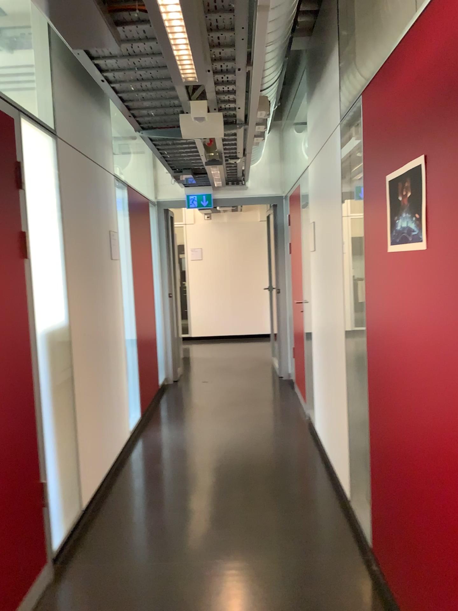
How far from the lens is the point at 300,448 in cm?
386

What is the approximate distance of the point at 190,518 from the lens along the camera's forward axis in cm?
289

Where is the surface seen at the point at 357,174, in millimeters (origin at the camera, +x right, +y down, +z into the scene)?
(602, -609, 2404)

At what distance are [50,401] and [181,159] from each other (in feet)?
8.29

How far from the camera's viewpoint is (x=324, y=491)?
3.12 m

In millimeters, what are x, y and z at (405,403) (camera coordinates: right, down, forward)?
(607, 344, 1763)

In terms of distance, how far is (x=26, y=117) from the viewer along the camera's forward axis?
2.36 meters

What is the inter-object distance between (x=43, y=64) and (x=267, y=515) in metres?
2.72

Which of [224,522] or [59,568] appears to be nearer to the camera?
[59,568]

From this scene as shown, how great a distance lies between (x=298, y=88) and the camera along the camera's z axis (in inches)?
134

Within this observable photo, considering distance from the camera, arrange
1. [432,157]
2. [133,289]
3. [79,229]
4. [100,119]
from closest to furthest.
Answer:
[432,157] → [79,229] → [100,119] → [133,289]

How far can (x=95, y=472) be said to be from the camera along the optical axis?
318 cm

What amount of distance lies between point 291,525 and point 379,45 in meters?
2.47

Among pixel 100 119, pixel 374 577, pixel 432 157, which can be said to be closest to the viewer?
pixel 432 157

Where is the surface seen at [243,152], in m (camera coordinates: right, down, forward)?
(0.12, -1.31, 4.44)

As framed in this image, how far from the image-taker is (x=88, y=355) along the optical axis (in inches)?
122

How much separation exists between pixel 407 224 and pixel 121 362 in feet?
9.37

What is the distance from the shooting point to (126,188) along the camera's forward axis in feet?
14.3

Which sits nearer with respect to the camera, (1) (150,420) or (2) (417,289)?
(2) (417,289)

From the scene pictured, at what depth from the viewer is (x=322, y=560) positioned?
2.44m

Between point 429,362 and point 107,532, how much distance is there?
2.07m

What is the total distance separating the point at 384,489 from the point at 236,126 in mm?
2391

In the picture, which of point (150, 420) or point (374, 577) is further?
point (150, 420)
